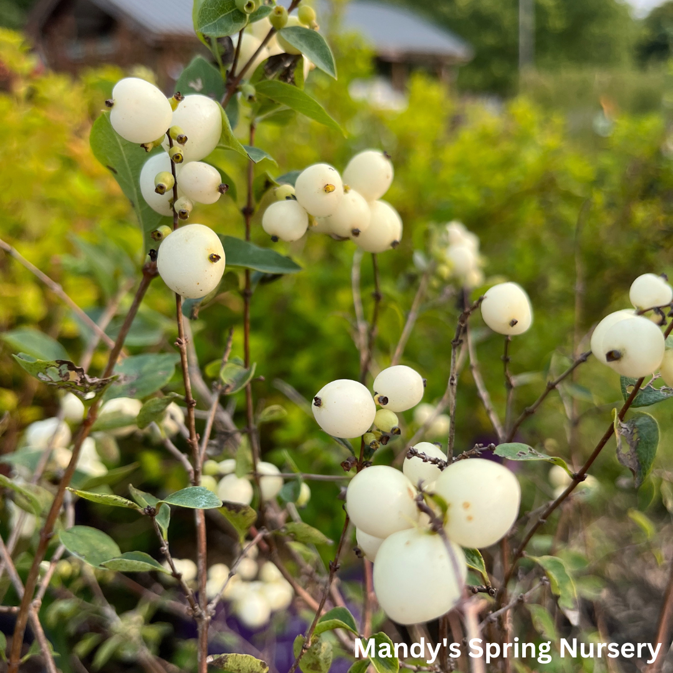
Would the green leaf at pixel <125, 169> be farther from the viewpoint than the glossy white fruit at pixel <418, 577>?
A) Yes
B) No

A

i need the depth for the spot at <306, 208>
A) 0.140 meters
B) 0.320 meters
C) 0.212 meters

A

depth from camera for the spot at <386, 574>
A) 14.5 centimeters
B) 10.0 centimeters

B

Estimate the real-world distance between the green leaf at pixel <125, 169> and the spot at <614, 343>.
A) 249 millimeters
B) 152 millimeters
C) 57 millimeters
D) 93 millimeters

D

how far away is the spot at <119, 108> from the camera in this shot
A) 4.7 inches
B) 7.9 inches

A

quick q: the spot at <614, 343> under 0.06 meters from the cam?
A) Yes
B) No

B

